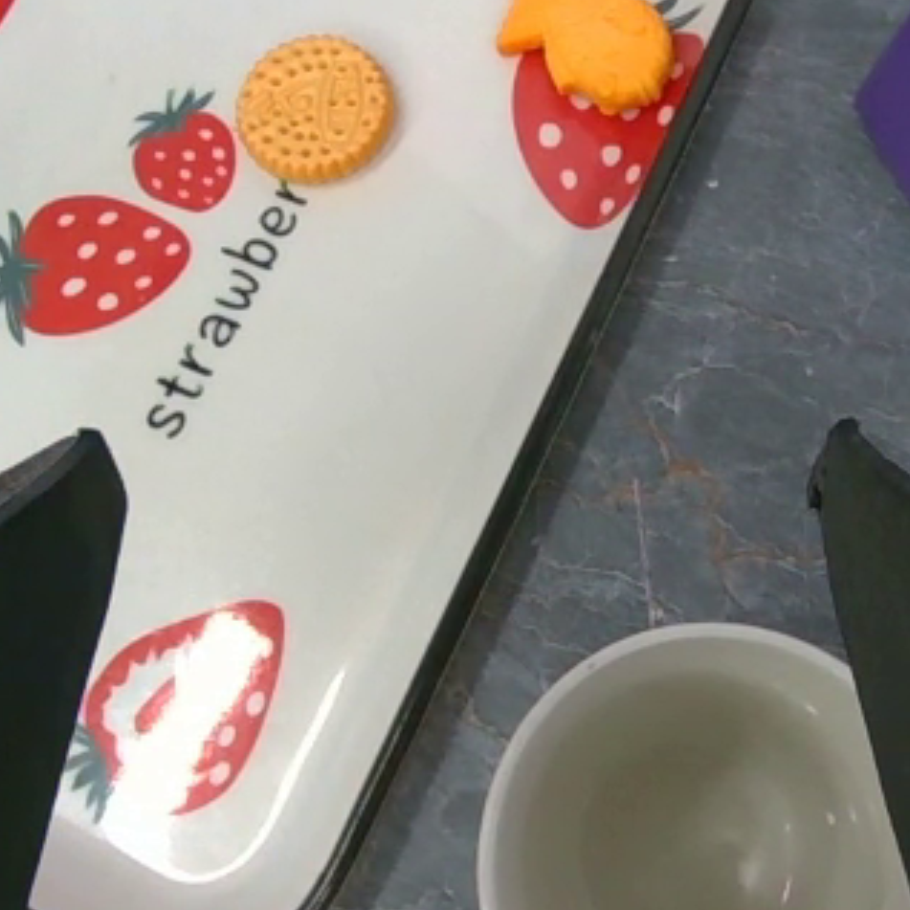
If you cropped inward from the left edge of this photo, which would be cut off first, the round cookie or the white cup?
1: the round cookie
2: the white cup
Answer: 1
Sliding the round cookie straight sideways in the image until it meets the white cup, which direction would it travel: left or right?
1: left
2: right
Answer: 2
Sliding a ruler held flat across the picture from its top edge downward, which of the white cup or the round cookie does the ruler reach first?
1: the white cup
2: the round cookie
Answer: 2
